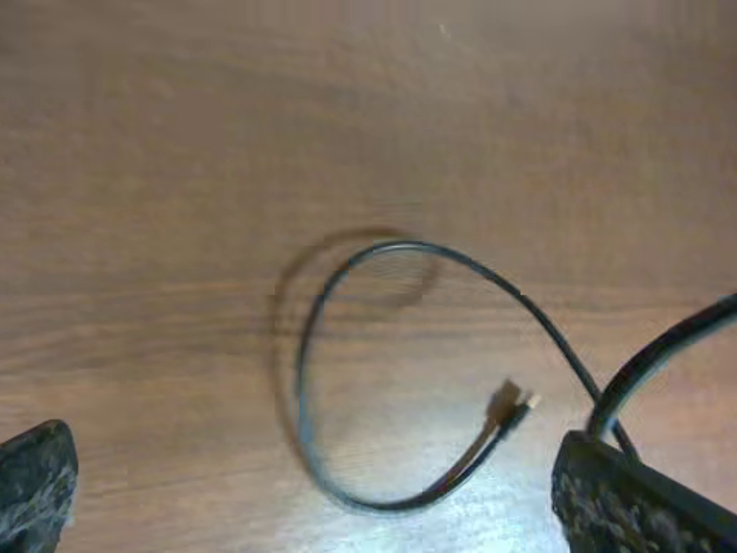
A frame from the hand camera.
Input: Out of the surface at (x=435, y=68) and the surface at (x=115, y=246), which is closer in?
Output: the surface at (x=115, y=246)
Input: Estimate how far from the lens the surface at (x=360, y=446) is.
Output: around 29.9 centimeters
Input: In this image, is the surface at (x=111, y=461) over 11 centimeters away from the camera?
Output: yep
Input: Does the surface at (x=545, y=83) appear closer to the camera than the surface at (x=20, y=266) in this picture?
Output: nope
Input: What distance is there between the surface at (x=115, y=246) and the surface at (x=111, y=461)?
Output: around 10.8 centimeters
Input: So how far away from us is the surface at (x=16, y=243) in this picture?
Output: around 22.7 centimeters
